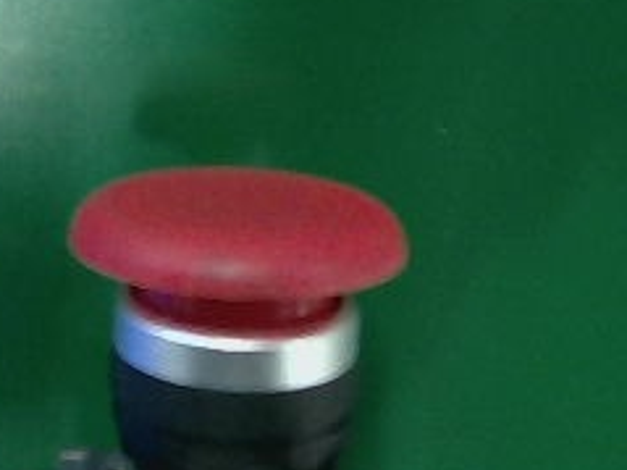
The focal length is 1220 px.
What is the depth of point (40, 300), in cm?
18.5
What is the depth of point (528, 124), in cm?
18.4
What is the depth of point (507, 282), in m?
0.188
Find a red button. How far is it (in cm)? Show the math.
Position in the image: (177, 232)
Endpoints: (78, 215), (404, 254)
Apparent span = √((404 - 78)² + (254 - 215)²) = 328 px
Actual span ≈ 4.0 cm
Distance = focal length · actual span / apparent span = 1220 · 4.0 / 328 = 14.9 cm
